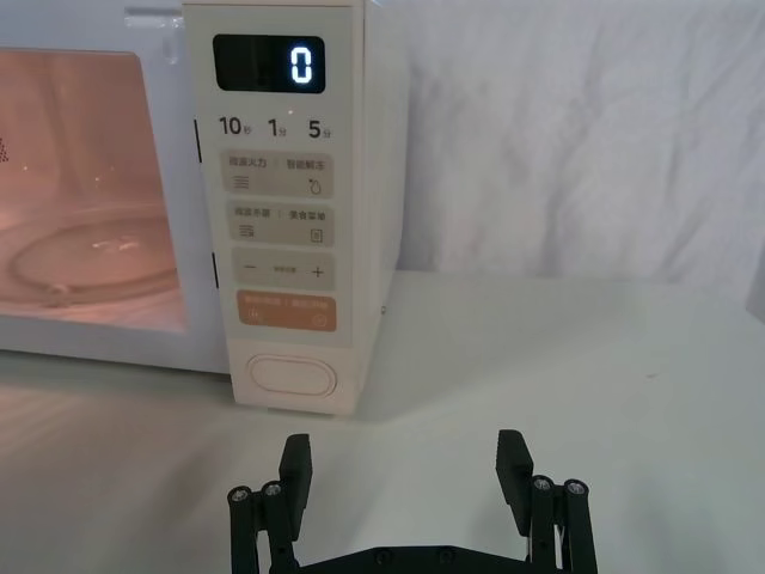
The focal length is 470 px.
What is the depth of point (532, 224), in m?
0.590
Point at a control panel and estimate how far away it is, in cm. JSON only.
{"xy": [277, 215], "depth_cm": 24.7}
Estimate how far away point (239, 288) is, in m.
0.270
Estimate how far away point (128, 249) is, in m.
0.437
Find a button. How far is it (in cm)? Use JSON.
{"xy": [289, 377], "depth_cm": 29.4}
